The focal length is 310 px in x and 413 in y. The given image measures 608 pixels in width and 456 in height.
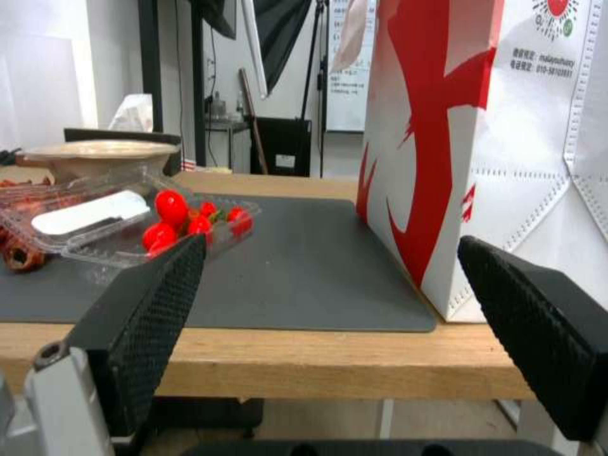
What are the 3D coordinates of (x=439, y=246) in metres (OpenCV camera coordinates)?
(0.112, 0.010, 0.258)

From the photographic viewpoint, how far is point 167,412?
1.139 meters

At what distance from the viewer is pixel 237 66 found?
2.678 meters

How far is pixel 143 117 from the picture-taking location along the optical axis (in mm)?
745

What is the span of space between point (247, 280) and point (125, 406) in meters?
0.233

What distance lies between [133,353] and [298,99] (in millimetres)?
2838

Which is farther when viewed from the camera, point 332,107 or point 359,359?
point 332,107

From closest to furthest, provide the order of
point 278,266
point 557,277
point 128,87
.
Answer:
point 557,277 → point 278,266 → point 128,87

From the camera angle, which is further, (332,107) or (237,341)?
(332,107)

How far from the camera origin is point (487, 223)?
0.235 m

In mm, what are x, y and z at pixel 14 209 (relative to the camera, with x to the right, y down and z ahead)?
(-289, -16, 304)

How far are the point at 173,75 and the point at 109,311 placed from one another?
1.224 meters

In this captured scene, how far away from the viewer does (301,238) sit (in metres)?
0.415

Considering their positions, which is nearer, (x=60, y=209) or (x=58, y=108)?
(x=60, y=209)

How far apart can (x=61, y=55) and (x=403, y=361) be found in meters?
0.899

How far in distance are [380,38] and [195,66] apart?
1.155 m

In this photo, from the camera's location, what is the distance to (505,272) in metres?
0.090

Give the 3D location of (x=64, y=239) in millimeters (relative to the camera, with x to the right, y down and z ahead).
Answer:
(-244, 7, 308)

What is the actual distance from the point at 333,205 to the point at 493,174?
0.364 metres

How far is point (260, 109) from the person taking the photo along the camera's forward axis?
2.795m

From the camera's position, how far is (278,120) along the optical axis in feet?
9.237

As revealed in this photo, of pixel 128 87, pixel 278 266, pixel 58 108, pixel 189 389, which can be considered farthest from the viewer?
pixel 128 87

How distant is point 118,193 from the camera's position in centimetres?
40.5
